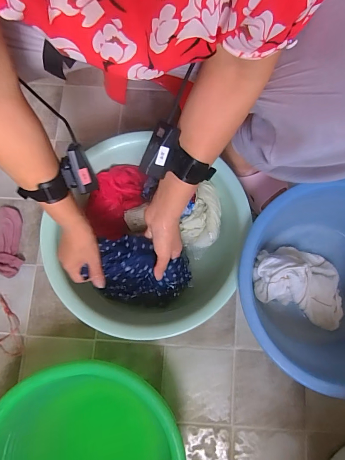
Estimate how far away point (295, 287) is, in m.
0.61
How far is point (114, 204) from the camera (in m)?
0.61
